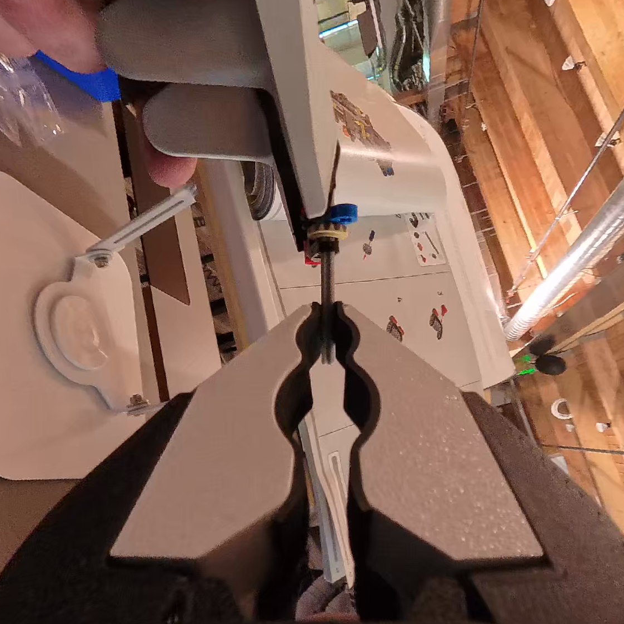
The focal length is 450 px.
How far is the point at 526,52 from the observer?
5.02 metres

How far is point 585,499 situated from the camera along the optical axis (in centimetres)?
6.8

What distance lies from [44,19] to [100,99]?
44.6cm

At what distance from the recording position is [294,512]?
68 mm

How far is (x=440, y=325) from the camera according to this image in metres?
0.38

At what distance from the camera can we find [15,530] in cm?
26.5

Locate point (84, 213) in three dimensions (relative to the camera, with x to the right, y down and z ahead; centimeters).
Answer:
(-21.4, -8.9, 44.5)

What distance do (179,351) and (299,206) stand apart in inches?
16.16

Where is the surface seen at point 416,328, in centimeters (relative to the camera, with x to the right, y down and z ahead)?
(8.6, 1.6, 36.2)

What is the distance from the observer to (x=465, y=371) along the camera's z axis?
1.254 feet

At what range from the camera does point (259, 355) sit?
0.11 metres

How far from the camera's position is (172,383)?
0.50 m

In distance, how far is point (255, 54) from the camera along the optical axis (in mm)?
130

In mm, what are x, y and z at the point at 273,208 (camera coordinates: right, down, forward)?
(-24, -63, 295)
